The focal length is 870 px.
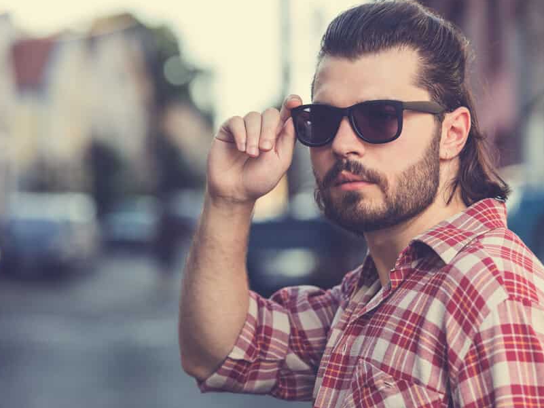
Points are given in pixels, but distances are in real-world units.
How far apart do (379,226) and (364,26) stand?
1.38 feet

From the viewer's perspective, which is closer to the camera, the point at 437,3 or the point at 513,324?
the point at 513,324

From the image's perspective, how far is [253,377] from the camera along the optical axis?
208cm

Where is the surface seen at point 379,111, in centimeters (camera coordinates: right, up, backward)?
(22, 19, -176)

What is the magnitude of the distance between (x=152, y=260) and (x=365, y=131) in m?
24.7

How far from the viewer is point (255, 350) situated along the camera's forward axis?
6.77 ft

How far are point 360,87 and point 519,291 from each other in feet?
1.88

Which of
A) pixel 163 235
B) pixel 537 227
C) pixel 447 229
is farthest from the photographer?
pixel 163 235

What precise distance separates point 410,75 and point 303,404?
6197 mm

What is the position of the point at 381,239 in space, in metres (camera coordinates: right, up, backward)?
(0.23, -0.08, -1.84)

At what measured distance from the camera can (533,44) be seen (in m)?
13.0

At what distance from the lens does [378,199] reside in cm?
176

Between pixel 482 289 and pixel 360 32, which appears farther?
pixel 360 32

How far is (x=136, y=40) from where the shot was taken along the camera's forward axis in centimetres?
2449

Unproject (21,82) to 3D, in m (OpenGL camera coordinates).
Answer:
(-1.36, 0.66, -4.74)

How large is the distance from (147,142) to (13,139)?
74.2 ft

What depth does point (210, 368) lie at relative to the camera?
6.77 feet

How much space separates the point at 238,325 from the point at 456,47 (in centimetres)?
81

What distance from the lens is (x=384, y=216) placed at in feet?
5.81

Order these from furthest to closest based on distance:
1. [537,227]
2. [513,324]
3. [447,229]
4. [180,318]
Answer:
1. [537,227]
2. [180,318]
3. [447,229]
4. [513,324]

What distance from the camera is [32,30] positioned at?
144 inches

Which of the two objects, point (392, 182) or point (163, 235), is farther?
point (163, 235)

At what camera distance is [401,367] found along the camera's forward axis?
1.53 m
